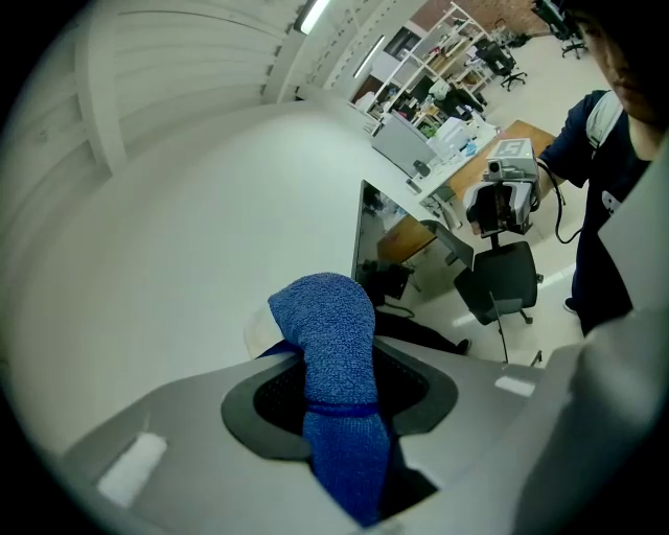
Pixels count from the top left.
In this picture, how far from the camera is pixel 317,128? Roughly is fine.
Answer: 1.32 m
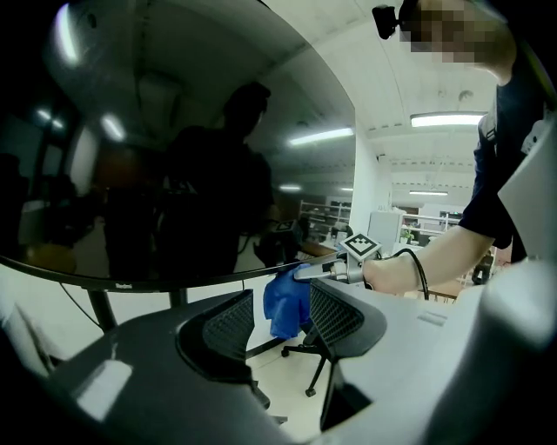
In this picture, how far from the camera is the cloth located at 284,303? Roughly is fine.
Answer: 0.21 m
